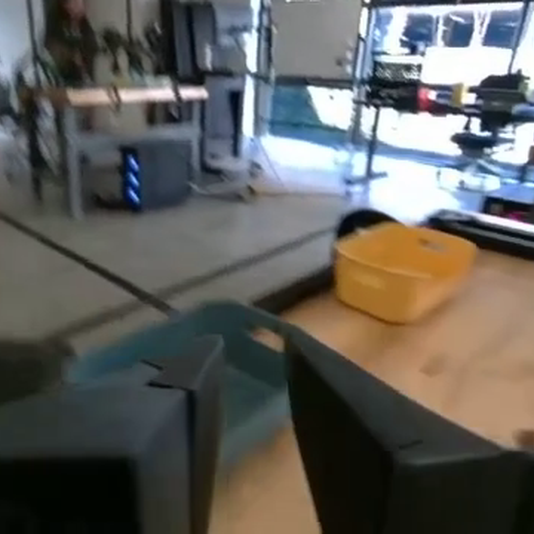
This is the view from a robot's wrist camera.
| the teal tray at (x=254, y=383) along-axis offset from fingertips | 22.3 centimeters. |
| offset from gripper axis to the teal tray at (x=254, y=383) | Right: 2.5 centimeters, then down: 15.2 centimeters. |
